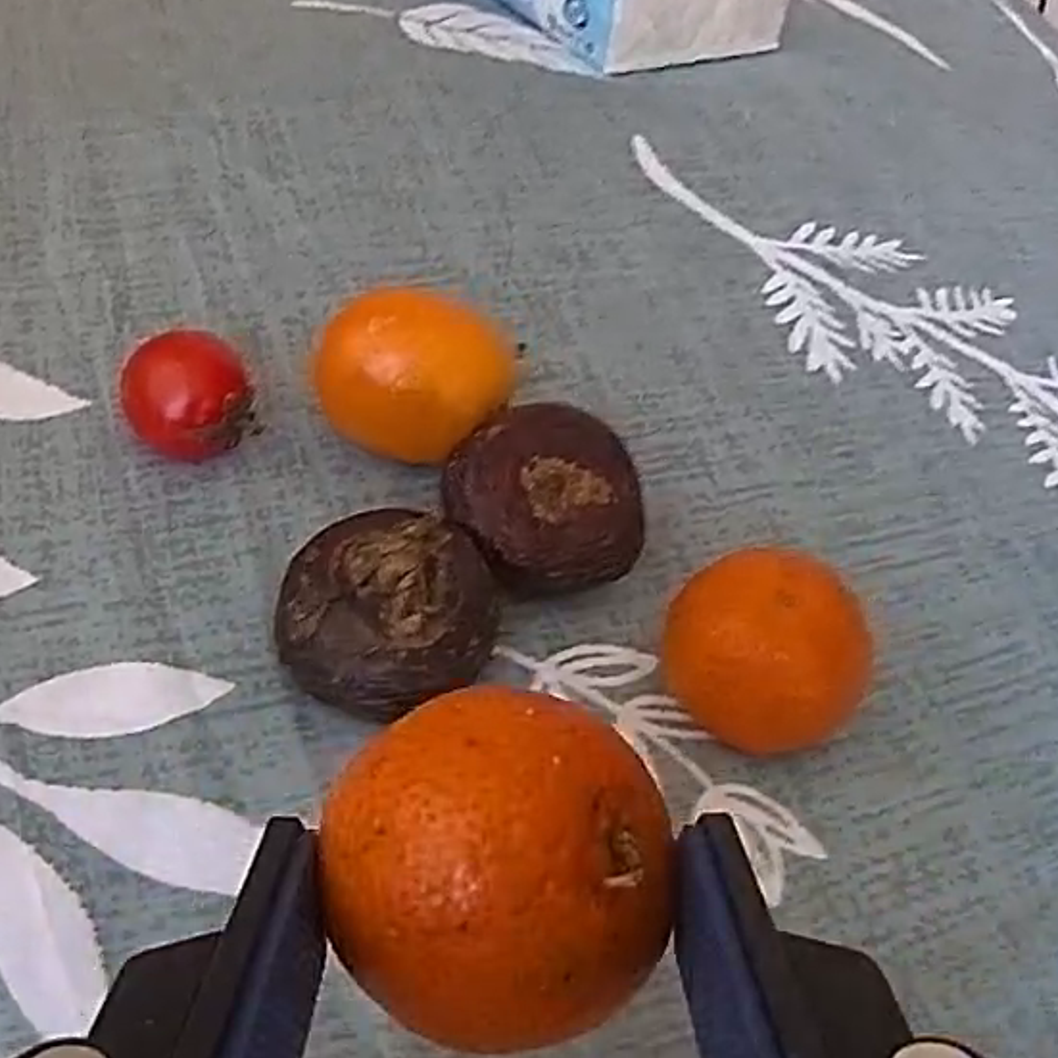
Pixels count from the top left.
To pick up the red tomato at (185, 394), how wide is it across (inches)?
1.1 inches

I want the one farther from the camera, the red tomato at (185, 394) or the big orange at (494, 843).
the red tomato

